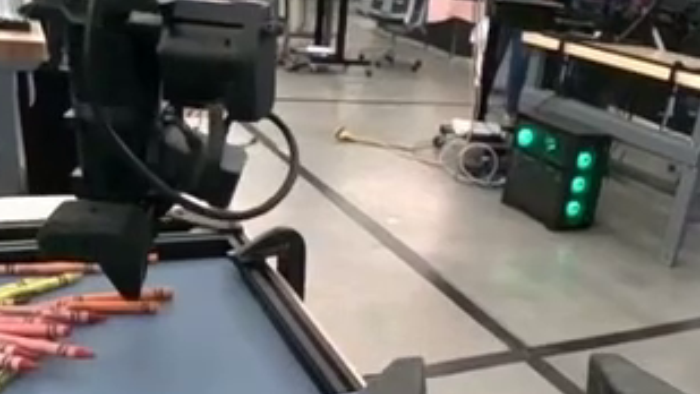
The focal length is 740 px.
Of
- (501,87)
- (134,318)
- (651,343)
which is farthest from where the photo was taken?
(501,87)

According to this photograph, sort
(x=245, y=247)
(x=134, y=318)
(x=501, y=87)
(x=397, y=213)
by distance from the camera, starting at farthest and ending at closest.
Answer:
1. (x=501, y=87)
2. (x=397, y=213)
3. (x=245, y=247)
4. (x=134, y=318)

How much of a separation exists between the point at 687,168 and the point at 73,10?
3.043 m

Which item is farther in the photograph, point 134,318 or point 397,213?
point 397,213

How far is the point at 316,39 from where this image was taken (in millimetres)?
6088

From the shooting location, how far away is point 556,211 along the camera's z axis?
11.169ft

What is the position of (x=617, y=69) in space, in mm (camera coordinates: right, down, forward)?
(1229, -586, 3301)

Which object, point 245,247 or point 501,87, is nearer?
point 245,247

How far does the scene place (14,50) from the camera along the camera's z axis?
1.798m

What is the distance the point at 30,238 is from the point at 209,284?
172mm

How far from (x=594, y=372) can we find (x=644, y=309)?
9.172 feet

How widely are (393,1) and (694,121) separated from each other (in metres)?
3.217

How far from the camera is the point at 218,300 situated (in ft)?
2.068

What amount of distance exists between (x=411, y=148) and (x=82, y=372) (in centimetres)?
405.5

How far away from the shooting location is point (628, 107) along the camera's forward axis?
11.767 feet

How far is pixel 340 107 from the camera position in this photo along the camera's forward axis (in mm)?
5290

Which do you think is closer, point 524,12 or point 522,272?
point 522,272

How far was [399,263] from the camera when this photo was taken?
287.7 cm

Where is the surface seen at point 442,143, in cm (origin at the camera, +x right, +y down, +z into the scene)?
(53.9, -29.7, 417.7)

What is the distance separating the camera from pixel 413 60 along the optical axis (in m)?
6.372

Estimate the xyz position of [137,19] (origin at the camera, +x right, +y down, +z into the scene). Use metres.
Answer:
(-0.130, -0.109, 0.485)

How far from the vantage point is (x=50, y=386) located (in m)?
0.493

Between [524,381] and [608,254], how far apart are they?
1.274 meters
